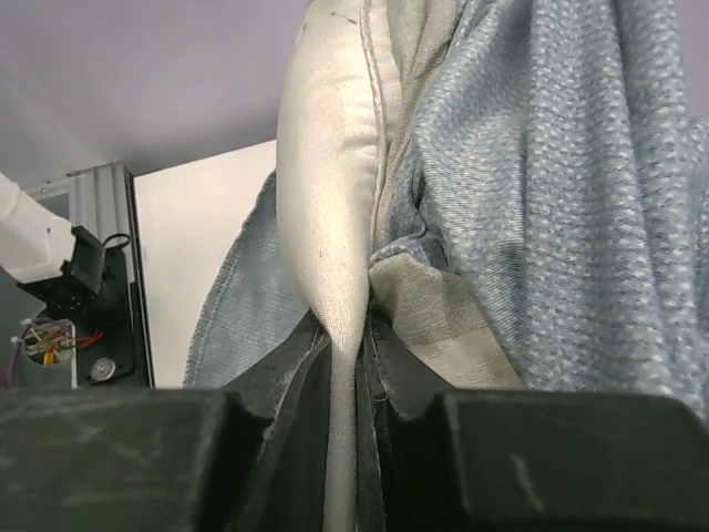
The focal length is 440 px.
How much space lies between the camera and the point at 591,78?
114 millimetres

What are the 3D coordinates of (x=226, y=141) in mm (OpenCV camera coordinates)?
(-226, -219, 782)

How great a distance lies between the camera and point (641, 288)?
91 mm

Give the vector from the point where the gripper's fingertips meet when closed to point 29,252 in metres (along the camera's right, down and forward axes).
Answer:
(-0.313, -0.029, 0.271)

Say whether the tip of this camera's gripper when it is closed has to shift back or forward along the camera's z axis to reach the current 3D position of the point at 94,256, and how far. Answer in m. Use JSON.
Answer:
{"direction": "forward", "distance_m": 0.353}

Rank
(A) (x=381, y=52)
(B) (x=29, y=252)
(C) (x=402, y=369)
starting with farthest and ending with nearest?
1. (B) (x=29, y=252)
2. (A) (x=381, y=52)
3. (C) (x=402, y=369)

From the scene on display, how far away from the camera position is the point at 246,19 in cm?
62.3

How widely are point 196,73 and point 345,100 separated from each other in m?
0.611

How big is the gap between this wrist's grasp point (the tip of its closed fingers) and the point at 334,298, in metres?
0.032

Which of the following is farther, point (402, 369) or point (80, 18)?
point (80, 18)

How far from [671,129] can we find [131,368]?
58.1 cm

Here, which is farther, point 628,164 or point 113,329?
point 113,329

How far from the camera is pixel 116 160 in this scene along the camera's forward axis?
73.9 cm

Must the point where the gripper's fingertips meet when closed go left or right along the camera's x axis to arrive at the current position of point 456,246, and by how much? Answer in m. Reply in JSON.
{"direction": "right", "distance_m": 0.029}

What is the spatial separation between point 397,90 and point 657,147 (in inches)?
3.36

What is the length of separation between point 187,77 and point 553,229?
2.268 feet

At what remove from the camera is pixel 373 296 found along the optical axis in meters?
0.127

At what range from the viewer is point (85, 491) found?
29 millimetres

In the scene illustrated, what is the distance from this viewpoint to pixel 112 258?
0.624m

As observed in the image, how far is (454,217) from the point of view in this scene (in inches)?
4.50

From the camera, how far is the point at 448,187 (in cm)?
11.8

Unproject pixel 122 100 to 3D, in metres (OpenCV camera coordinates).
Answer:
(-0.350, -0.248, 0.658)

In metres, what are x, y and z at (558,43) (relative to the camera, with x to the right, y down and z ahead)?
(0.057, -0.060, 0.118)

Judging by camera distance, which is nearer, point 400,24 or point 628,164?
point 628,164

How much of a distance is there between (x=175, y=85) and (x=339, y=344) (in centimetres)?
68.5

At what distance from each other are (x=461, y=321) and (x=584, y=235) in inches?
1.46

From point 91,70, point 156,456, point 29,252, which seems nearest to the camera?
point 156,456
